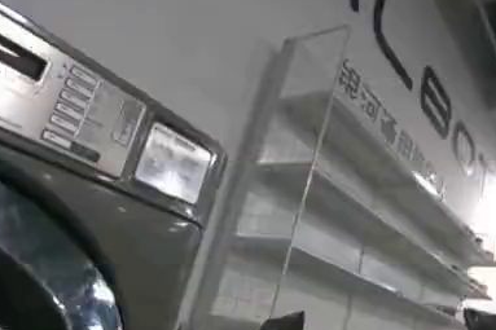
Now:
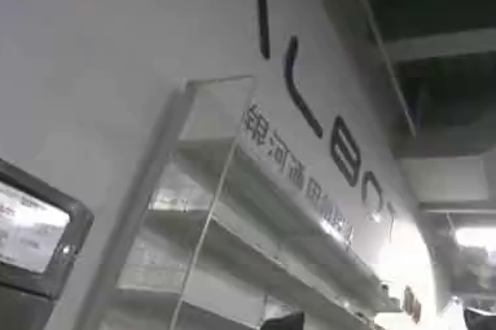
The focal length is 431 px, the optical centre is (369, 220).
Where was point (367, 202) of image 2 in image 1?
[458, 154]
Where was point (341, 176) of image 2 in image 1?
[431, 128]
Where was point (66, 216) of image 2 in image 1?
[208, 155]
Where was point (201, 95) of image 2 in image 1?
[298, 51]
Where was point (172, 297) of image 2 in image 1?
[284, 242]
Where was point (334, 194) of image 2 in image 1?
[425, 147]
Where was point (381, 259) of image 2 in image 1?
[474, 212]
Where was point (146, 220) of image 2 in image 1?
[257, 173]
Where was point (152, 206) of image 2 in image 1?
[260, 160]
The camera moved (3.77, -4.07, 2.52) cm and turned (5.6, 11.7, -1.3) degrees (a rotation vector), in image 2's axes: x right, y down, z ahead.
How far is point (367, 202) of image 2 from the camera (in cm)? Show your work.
Same point in image 1: (458, 154)
Lens distortion: small
Corrected for the turn = (458, 154) rotated by (-5.6, -11.7, 1.3) degrees = (369, 199)
Disparity in y = 199 − 202 = -3 px, too small to triangulate
Depth ≈ 474.3 cm
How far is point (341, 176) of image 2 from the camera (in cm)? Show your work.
Same point in image 1: (431, 128)
Lens distortion: small
Corrected for the turn = (431, 128) rotated by (-5.6, -11.7, 1.3) degrees = (344, 172)
Disparity in y = 172 − 176 = -4 px, too small to triangulate
Depth ≈ 406.1 cm
